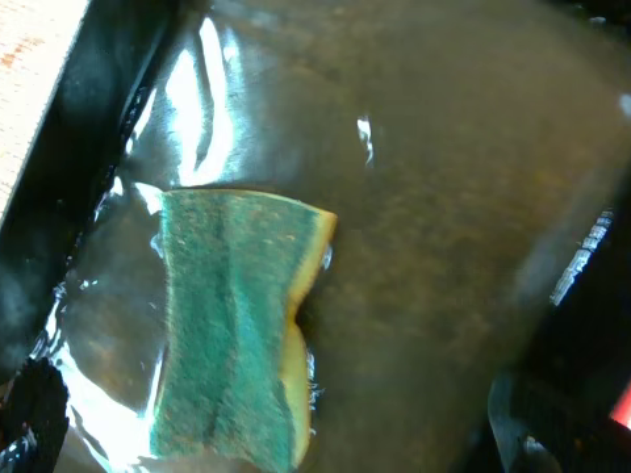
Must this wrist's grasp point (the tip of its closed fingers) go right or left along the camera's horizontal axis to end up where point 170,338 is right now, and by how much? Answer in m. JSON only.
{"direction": "left", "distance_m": 0.041}

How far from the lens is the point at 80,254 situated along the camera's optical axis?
157 mm

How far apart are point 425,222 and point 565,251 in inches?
2.03

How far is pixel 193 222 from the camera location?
13.7 centimetres

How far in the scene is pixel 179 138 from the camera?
0.155m

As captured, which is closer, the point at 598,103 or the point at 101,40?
the point at 101,40

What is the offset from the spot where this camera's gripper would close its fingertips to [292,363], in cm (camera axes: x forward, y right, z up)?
(4.5, 0.2, -0.8)

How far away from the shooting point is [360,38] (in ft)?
0.505

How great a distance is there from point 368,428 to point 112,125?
15.0cm

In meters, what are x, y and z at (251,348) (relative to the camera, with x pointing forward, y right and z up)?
(0.137, -0.021, -0.036)

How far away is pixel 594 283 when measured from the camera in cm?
15.6

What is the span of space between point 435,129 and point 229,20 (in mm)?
84

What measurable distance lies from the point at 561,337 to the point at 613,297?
21mm

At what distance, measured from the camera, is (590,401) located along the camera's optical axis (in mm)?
138

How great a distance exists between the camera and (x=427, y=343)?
164 mm

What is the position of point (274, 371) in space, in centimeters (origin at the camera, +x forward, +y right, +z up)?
(13.7, -1.4, -4.3)

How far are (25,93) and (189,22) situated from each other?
0.070m

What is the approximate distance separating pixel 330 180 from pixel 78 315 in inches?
4.38

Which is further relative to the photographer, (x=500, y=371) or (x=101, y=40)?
(x=500, y=371)

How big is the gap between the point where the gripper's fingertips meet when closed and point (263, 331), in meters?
0.042

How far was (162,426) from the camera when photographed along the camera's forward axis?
0.147 meters

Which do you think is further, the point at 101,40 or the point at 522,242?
the point at 522,242

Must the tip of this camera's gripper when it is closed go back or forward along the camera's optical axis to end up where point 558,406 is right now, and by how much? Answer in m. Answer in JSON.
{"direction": "back", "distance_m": 0.018}

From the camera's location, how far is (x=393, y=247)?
160mm

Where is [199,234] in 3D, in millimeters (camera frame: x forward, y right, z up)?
(137, -38, 1)
